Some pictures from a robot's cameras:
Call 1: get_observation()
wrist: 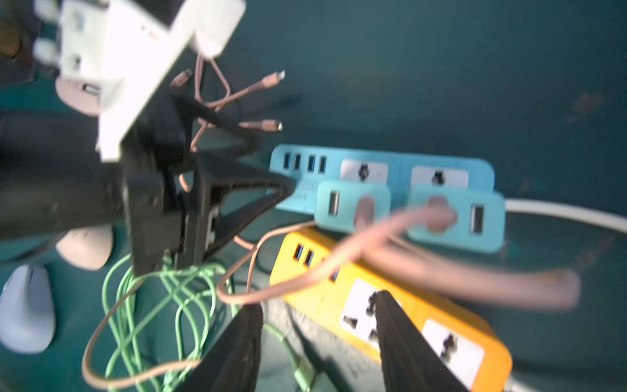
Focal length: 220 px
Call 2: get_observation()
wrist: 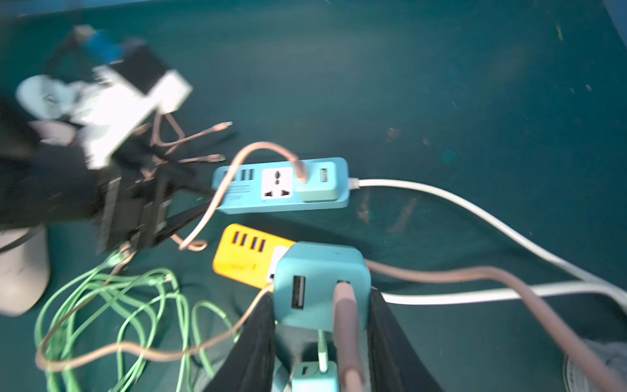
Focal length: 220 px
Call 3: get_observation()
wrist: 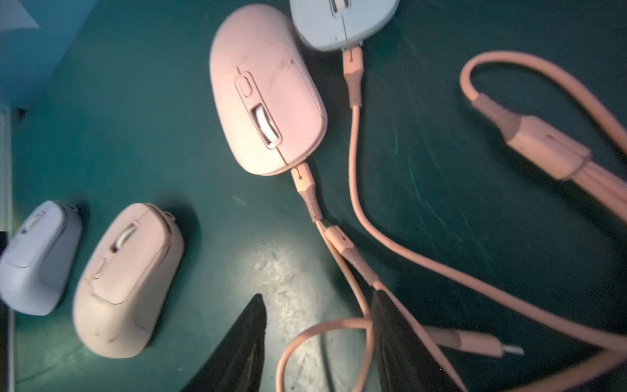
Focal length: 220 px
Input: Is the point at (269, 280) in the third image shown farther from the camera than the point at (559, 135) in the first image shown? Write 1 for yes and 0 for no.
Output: 0
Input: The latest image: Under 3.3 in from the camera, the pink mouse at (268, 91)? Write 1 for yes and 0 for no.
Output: 0
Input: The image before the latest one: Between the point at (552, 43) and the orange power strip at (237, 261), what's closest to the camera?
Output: the orange power strip at (237, 261)
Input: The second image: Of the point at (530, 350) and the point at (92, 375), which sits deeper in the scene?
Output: the point at (92, 375)
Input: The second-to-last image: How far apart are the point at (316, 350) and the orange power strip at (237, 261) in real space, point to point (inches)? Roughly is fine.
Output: approximately 5 in
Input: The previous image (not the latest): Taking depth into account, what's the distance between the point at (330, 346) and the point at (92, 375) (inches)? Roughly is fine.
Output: approximately 10 in
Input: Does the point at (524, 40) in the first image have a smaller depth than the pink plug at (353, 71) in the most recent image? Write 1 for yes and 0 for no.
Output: 0
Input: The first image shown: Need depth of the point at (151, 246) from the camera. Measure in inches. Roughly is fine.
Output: approximately 4 in
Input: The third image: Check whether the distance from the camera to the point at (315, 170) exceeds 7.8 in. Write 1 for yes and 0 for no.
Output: 0
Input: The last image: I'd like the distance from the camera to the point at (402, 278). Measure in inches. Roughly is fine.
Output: approximately 4 in
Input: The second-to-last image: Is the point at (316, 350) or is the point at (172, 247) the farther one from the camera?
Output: the point at (172, 247)
